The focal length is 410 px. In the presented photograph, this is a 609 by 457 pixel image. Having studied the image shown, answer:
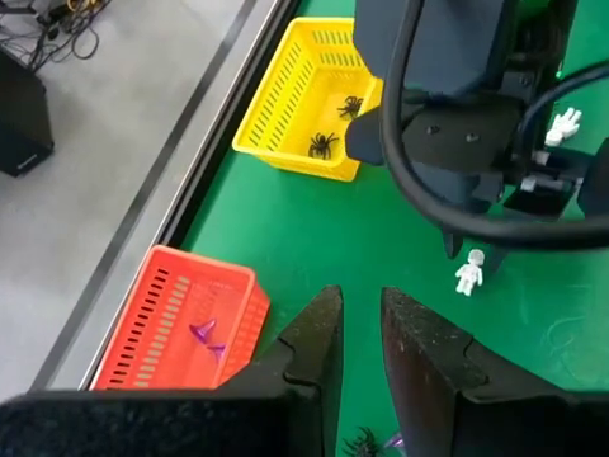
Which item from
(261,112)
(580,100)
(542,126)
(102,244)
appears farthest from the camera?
(102,244)

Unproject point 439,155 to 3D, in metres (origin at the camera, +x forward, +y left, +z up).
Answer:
(0.180, -0.060, 0.032)

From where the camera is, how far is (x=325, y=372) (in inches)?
2.48

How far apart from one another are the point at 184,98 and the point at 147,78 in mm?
319

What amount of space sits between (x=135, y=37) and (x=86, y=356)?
164.6 centimetres

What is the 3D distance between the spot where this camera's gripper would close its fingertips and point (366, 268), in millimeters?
236

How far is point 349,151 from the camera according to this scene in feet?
0.911

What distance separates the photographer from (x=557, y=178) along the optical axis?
0.215m

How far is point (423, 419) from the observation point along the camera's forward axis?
72 millimetres

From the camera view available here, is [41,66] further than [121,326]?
Yes

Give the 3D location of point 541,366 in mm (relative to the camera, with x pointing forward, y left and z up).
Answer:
(267, -160, -93)

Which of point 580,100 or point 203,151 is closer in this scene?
point 580,100

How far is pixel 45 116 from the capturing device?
2215mm

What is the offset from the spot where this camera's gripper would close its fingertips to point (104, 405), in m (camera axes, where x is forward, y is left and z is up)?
(-0.073, 0.033, 0.005)

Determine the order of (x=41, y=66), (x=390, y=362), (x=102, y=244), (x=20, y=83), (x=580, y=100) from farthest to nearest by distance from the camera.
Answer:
(x=41, y=66) → (x=20, y=83) → (x=102, y=244) → (x=580, y=100) → (x=390, y=362)

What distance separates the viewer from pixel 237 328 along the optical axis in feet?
1.006

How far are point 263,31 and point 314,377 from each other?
497mm

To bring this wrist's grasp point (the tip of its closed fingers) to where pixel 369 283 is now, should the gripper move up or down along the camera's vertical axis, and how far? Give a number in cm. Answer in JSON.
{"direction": "down", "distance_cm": 2.5}

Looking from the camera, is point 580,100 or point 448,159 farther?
point 580,100

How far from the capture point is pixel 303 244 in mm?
374

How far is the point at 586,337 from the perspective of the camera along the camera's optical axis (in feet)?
0.863

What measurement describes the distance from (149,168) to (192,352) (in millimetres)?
1589

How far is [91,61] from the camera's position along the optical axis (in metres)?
2.308

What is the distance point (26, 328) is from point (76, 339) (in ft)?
1.015

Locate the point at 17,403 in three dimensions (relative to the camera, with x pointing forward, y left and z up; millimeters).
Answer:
(36, 25, -15)

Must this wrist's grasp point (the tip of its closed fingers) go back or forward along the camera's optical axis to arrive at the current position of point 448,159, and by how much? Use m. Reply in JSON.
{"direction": "forward", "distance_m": 0.068}

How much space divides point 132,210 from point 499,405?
1.862 meters
